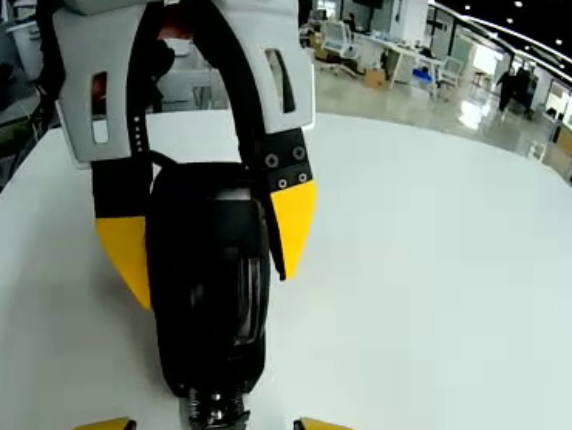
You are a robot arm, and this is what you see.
Prompt: Which one's nearer, the surface at (370, 93) or the surface at (446, 231)?
Response: The surface at (446, 231) is the nearer one.

Prompt: distance camera the surface at (357, 337)
(Unit: inches)
Response: The surface at (357, 337) sits about 6.8 inches away.

Prompt: What's farther from the viewpoint: the surface at (23, 22) or the surface at (115, 257)?
Response: The surface at (23, 22) is more distant.

Prompt: At what distance from the camera does the surface at (51, 426) appear? (Unit: inches)
Response: Close to 3.9 inches.

Prompt: Calculate the distance from the surface at (51, 426) to the surface at (357, 337). (Unit: inches)
Response: Just about 6.6 inches.

